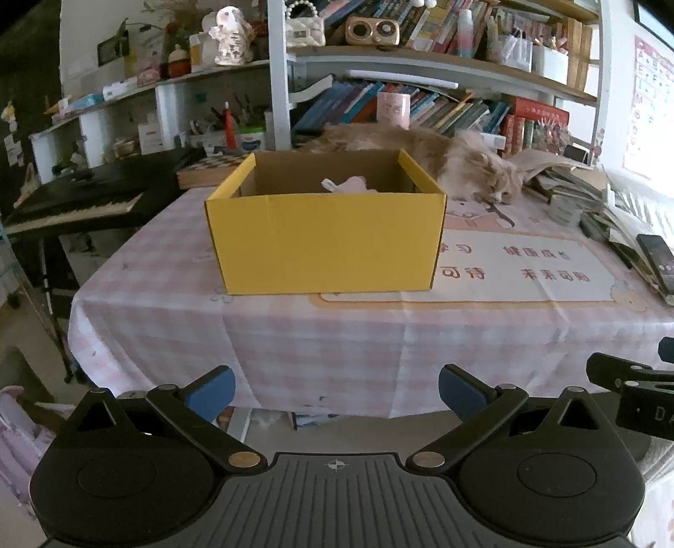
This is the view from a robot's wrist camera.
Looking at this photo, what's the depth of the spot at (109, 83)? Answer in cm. 80.7 centimeters
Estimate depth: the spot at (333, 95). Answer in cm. 75.3 centimeters
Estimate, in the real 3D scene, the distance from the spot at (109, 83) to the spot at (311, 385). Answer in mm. 1384 millimeters
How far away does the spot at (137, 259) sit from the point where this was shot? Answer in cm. 42.5 centimeters
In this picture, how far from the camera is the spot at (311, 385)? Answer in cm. 38.9 centimeters
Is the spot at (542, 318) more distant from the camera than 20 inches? no
